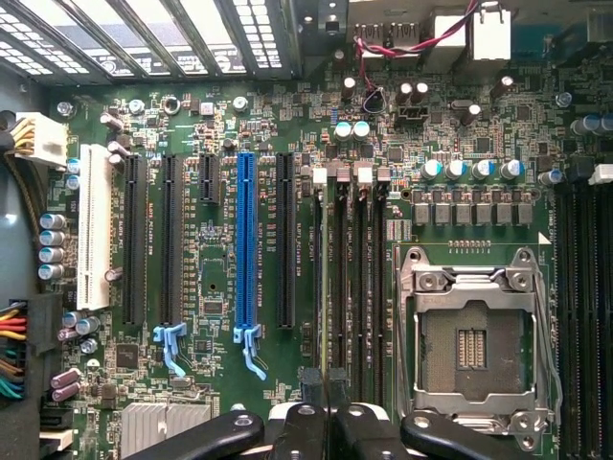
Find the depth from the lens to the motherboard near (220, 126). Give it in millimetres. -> 208 mm
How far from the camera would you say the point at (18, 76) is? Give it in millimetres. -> 200 mm
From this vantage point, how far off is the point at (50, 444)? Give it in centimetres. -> 20 cm
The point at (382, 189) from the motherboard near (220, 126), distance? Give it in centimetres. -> 10 cm
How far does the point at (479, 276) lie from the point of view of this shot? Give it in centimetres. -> 19 cm
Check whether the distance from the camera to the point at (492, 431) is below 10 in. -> Yes
